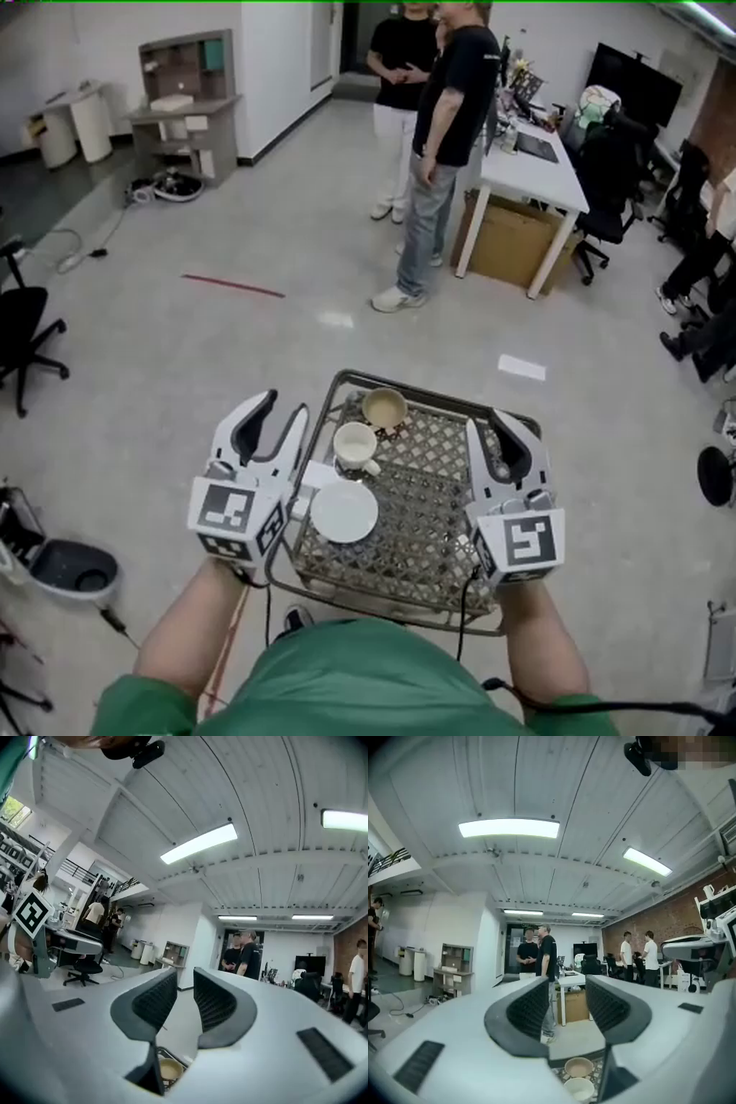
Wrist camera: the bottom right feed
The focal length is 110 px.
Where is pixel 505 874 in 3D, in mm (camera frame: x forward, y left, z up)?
(2423, 1104, 1068)

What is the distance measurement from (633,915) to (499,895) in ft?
15.904

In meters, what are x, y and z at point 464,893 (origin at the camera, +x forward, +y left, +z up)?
(2.825, 2.592, 0.791)

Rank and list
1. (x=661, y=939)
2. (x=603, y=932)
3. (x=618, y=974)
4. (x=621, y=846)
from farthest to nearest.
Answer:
1. (x=603, y=932)
2. (x=618, y=974)
3. (x=661, y=939)
4. (x=621, y=846)

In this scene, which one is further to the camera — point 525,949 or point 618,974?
point 618,974

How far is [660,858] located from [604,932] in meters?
4.438

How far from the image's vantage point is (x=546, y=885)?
113.45 inches

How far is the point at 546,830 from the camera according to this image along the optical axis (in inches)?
41.45

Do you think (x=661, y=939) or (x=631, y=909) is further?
(x=631, y=909)

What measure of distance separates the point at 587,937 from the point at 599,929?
34.38 inches

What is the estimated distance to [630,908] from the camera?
3.792m

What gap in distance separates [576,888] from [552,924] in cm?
281.1

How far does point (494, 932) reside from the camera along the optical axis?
12.110 feet

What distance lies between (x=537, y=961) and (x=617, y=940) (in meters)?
4.201

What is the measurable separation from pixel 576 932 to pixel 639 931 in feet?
9.535

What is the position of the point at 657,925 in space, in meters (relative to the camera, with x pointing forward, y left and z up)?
(2.509, -3.233, -0.171)

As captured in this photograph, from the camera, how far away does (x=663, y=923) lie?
7.581ft

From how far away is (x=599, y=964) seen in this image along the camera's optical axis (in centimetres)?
264.4

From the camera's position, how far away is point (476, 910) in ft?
8.994

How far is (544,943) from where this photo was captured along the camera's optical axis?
1.500m

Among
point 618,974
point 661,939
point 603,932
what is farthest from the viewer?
point 603,932

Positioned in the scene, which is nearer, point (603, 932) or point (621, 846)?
point (621, 846)

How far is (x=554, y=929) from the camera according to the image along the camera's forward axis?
5389 millimetres
